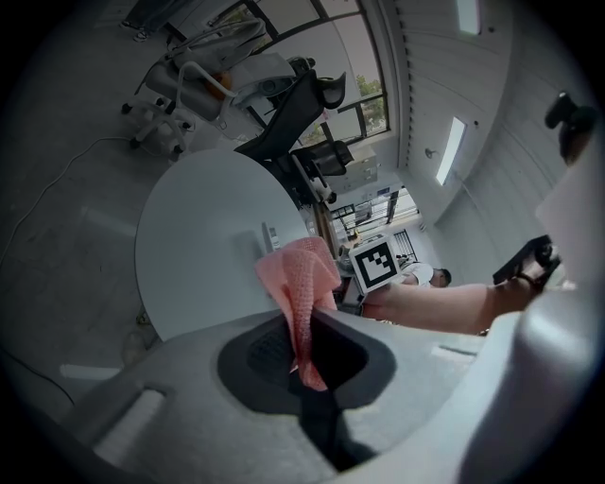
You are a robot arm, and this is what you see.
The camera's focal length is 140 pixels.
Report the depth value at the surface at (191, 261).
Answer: About 5.5 inches from the camera.
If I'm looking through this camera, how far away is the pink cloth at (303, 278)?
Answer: 3.8 inches.
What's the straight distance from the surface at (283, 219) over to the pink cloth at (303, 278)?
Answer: Straight line: 11.8 inches.
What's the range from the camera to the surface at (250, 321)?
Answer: Looks like 3.0 inches.
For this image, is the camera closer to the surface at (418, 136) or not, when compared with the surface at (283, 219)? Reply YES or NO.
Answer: NO
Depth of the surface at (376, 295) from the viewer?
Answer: About 7.6 inches from the camera.
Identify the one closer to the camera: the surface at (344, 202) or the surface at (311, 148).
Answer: The surface at (311, 148) is in front.
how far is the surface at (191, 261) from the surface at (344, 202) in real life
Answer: Around 168.8 inches.
